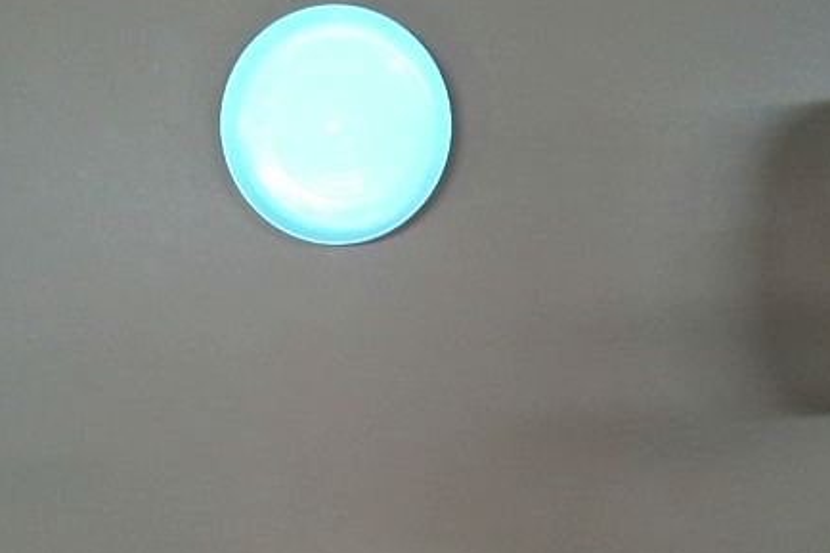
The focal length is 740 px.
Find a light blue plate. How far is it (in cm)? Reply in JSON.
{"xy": [337, 102], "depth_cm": 59.8}
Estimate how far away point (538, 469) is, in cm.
64.6
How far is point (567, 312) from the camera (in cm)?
62.4
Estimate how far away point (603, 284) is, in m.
0.62
